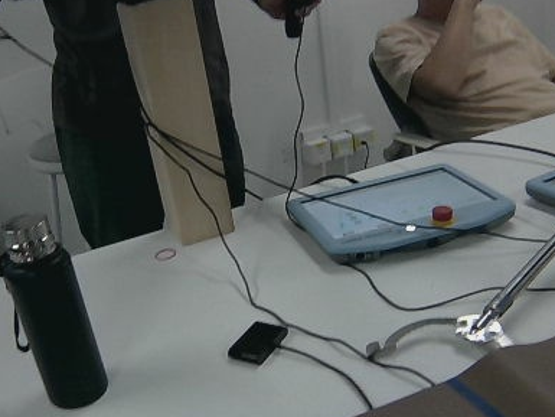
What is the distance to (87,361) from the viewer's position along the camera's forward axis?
65.7 centimetres

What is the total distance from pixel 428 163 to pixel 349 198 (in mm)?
172

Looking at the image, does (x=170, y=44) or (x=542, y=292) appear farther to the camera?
(x=170, y=44)

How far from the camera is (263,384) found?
668 mm

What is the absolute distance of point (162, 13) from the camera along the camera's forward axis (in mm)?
904

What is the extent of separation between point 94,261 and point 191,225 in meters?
0.149

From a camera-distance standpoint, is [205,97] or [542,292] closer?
[542,292]

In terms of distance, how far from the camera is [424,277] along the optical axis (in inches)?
32.93

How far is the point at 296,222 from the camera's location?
0.996m

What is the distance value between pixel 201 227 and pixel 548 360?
22.34 inches

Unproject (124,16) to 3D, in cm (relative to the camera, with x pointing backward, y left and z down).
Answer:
(-90.5, 20.8, -26.1)

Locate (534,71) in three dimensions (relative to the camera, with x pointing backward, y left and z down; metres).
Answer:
(-1.836, -0.677, -0.362)

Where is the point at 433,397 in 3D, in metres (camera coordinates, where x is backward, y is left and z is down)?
(-0.494, -0.113, 0.138)

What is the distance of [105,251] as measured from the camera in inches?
38.21

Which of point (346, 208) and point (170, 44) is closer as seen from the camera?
point (170, 44)

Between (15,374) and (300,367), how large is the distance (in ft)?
1.091

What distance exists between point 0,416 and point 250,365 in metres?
0.269

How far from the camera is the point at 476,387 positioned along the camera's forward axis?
499 mm

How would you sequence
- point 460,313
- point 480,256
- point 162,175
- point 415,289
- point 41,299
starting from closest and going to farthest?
point 41,299, point 460,313, point 415,289, point 480,256, point 162,175

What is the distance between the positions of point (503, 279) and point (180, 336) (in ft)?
1.277

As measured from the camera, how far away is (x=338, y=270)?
866 mm

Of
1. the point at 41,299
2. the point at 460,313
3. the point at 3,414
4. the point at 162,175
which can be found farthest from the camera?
the point at 162,175

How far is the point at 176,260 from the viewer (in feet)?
3.061
